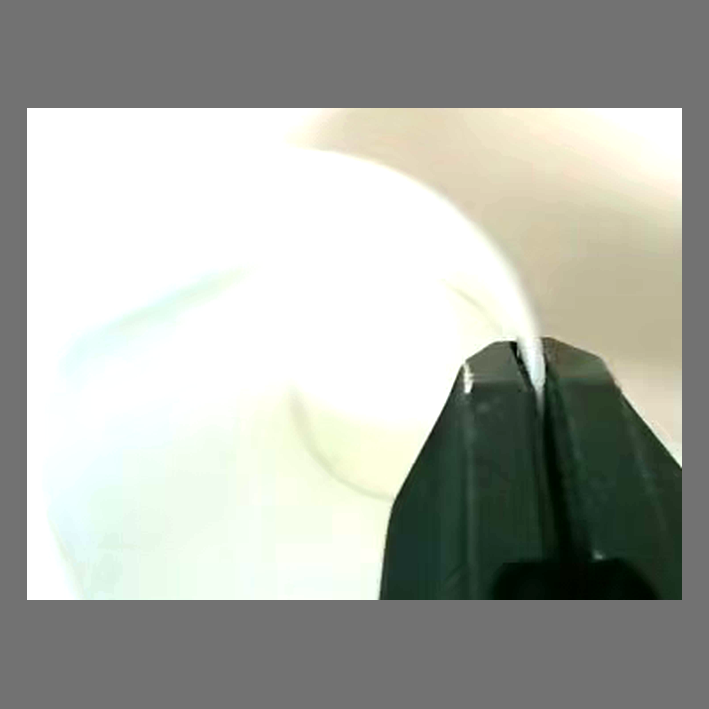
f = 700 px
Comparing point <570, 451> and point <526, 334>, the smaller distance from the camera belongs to point <570, 451>.
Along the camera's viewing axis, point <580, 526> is 6.1 cm out.
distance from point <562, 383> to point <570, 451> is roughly 1.0 cm
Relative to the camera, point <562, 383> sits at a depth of 7.4 cm.
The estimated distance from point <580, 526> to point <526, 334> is 3.2 cm.
